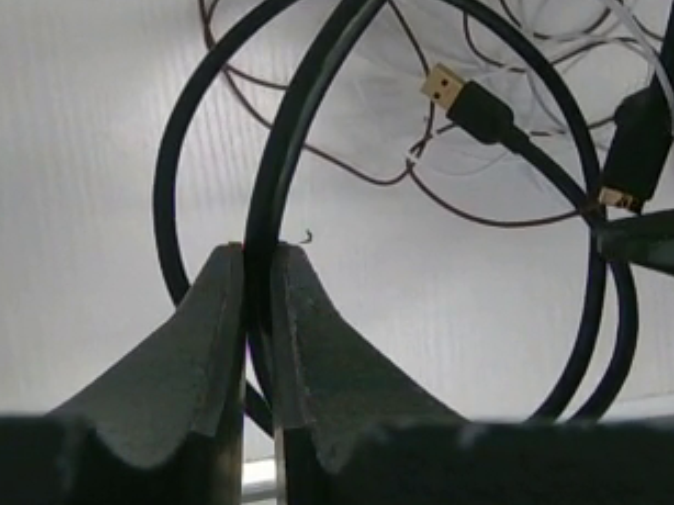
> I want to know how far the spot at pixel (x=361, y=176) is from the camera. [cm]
35.9 centimetres
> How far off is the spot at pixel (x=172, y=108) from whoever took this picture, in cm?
33.2 centimetres
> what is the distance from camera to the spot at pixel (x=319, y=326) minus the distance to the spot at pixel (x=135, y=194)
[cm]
-22.9 centimetres
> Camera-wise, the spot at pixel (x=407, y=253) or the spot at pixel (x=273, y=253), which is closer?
the spot at pixel (x=273, y=253)
